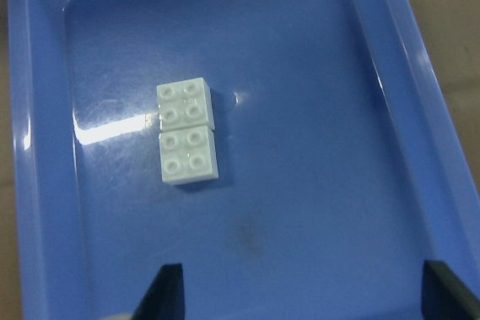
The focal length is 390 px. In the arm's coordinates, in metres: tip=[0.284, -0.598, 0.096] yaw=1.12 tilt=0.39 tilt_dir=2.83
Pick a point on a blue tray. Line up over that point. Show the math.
Blue tray: pixel (343, 187)
Going straight down, the gripper lands at: (301, 262)
Error right in the picture ≈ 0.029 m
Error up in the picture ≈ 0.045 m
Picture right, in the arm's axes = (cos(yaw), sin(yaw)) = (cos(1.12), sin(1.12)) = (0.436, 0.900)
Picture up, in the arm's axes = (-sin(yaw), cos(yaw)) = (-0.900, 0.436)
Move = error right × picture right + error up × picture up = 0.029 × (0.436, 0.900) + 0.045 × (-0.900, 0.436) = (-0.028, 0.046) m
Target = tip + move = (0.284, -0.598) + (-0.028, 0.046) = (0.256, -0.552) m
Length of the move = √((-0.028)² + 0.046²) = 0.054 m
Lined up to begin with (within 0.02 m)? 0.054 ≥ 0.02, so no
